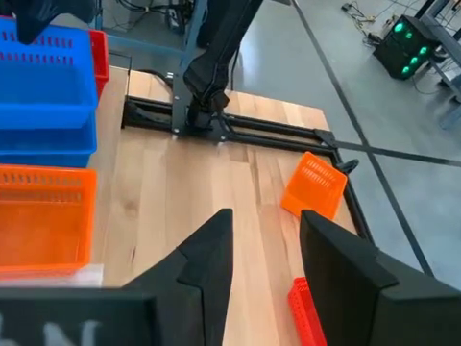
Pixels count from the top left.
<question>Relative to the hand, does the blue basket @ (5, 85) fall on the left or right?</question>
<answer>Left, I think.</answer>
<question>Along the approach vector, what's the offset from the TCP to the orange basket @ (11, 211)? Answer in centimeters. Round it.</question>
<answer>20 centimeters ahead.</answer>
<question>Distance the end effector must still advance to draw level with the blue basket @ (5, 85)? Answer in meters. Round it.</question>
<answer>Roughly 0.25 meters.</answer>
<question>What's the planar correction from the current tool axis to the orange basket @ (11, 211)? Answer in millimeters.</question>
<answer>You'd move 258 millimeters to the left and 106 millimeters down.</answer>
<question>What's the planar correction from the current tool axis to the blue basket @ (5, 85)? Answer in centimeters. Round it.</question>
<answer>To line the gripper up with the blue basket @ (5, 85) in its own frame, it should move 26 centimeters to the left and 3 centimeters up.</answer>
